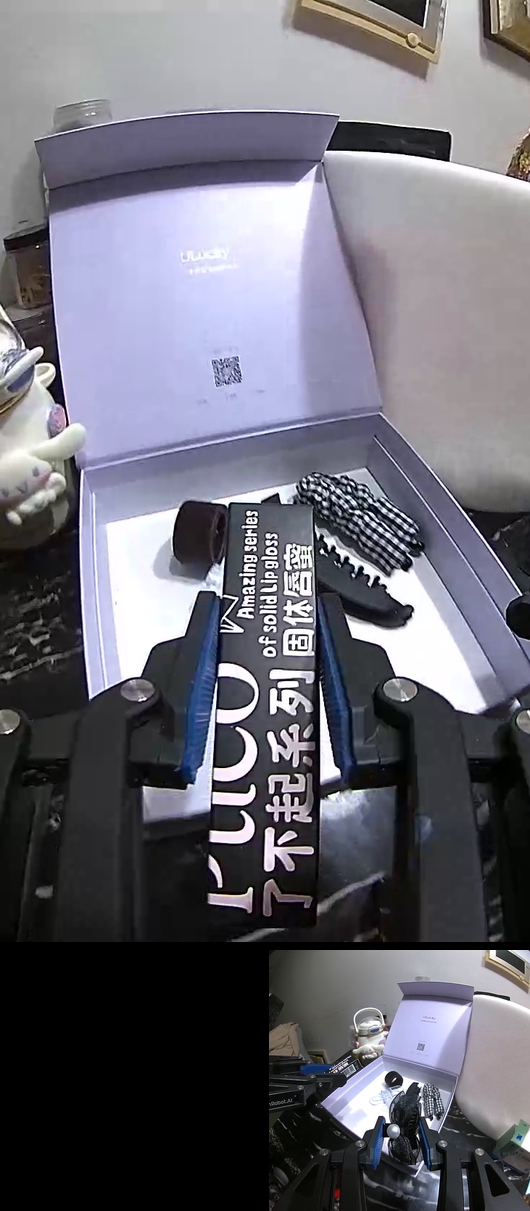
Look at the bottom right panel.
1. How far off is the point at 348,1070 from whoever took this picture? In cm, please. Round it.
Around 15 cm
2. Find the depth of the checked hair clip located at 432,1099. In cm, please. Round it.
Around 25 cm
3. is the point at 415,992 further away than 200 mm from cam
Yes
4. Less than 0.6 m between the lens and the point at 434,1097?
Yes
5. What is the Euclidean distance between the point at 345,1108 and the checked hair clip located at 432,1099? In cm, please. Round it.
Around 21 cm
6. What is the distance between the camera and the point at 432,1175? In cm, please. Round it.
Around 15 cm
